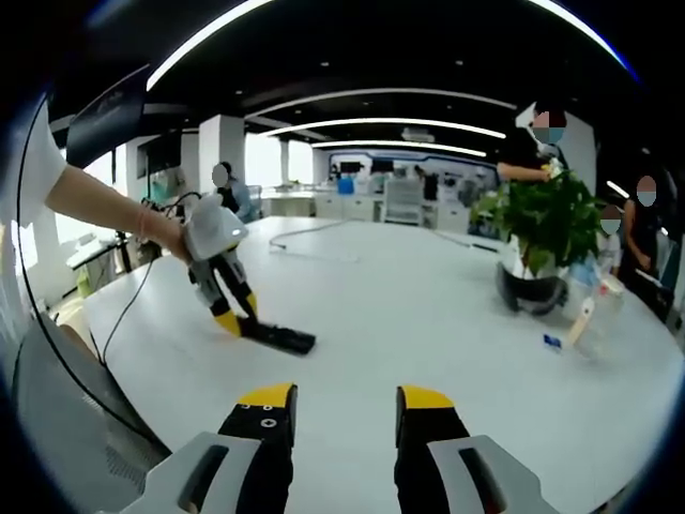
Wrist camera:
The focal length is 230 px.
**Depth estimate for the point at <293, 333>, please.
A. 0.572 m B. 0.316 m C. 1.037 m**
B

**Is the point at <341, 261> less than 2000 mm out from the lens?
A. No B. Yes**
B

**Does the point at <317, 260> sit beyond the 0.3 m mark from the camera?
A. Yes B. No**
A

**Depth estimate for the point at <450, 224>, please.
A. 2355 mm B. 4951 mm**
A

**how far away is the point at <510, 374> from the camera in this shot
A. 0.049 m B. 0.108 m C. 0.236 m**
C

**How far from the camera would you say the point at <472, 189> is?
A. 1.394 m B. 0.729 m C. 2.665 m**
C

